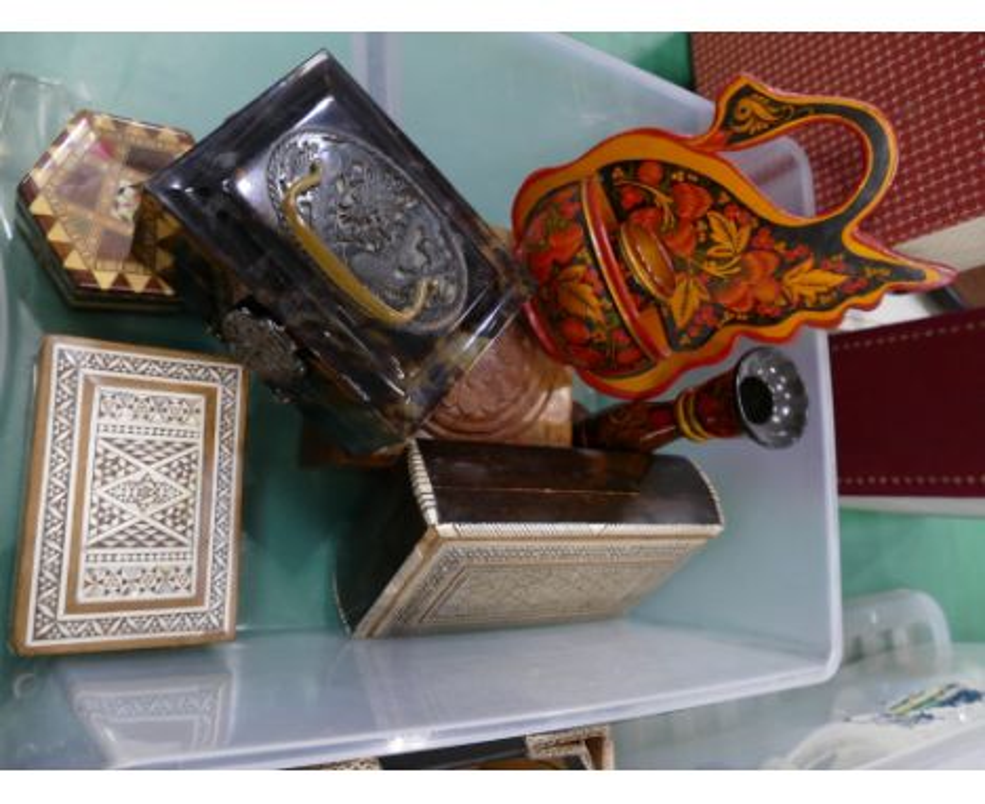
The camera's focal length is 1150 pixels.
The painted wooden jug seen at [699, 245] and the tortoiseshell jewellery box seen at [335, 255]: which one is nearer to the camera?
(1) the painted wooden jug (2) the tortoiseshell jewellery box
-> 2
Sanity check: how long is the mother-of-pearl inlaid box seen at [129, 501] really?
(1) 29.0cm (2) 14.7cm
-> 2
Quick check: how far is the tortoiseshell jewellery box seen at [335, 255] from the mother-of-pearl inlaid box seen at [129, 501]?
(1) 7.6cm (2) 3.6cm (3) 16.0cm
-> 3
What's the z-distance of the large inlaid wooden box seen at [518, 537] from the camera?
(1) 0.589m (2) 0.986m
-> 1
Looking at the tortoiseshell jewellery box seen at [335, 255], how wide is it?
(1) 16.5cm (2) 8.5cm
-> 1
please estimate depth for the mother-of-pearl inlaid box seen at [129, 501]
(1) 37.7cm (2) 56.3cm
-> 2
